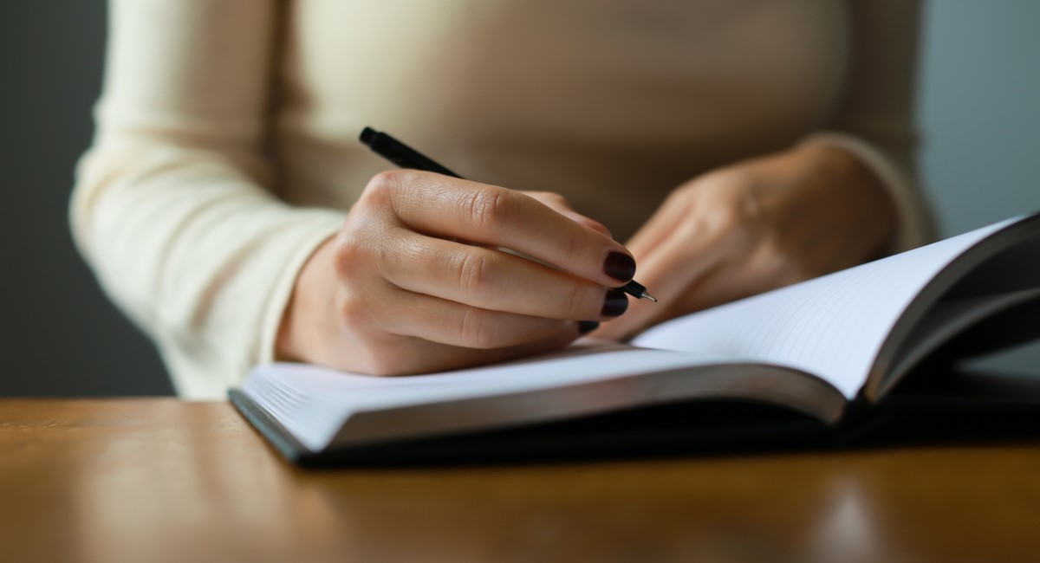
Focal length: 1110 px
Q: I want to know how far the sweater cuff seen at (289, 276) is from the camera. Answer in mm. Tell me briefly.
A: Looks like 446 mm.
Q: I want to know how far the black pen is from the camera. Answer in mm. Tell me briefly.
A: Looks like 384 mm.
